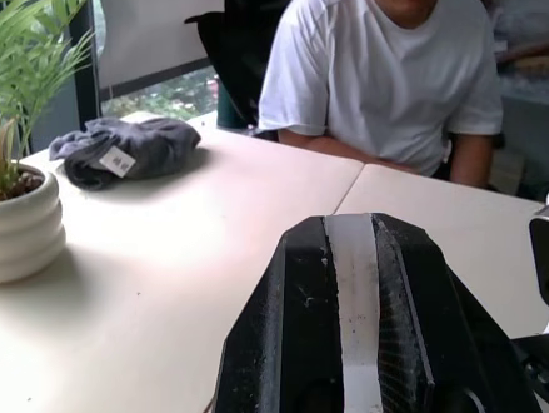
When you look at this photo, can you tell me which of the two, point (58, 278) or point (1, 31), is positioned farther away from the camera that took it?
point (58, 278)
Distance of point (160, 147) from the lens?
~588 mm
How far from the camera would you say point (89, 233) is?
~480 mm
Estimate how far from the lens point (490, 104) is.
~972 mm
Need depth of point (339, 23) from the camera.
~871 mm
